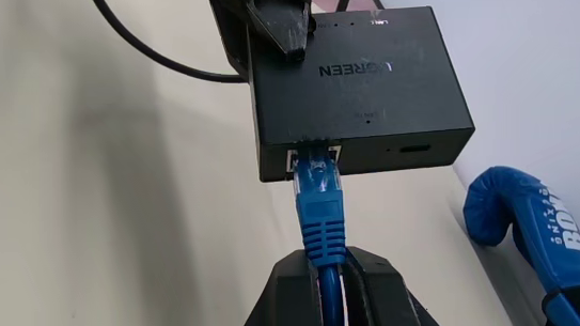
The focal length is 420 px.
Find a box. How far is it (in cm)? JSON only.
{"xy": [360, 75], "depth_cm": 11.6}
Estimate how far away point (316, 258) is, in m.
0.10
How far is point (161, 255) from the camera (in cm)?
21.9
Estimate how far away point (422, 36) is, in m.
0.13
